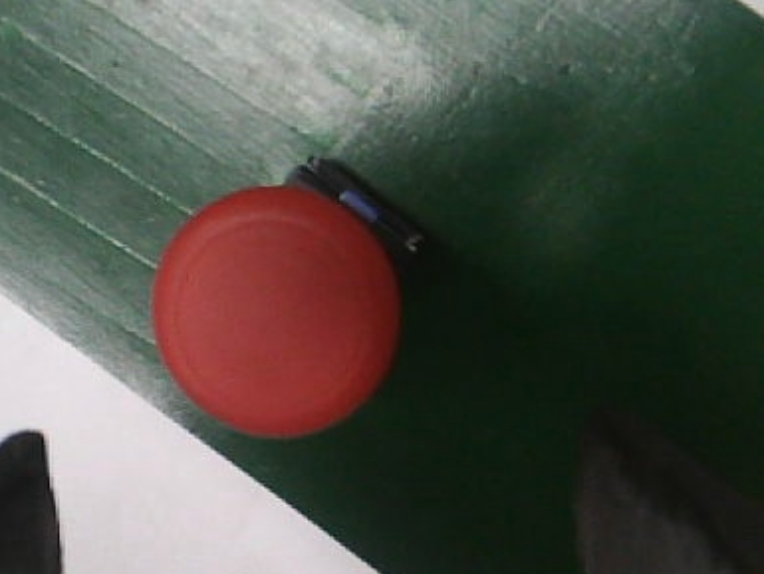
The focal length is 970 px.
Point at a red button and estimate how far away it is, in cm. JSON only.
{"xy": [276, 285], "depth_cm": 14.6}
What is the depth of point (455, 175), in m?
0.215
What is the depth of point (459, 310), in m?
0.217
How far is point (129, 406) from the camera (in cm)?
30.4
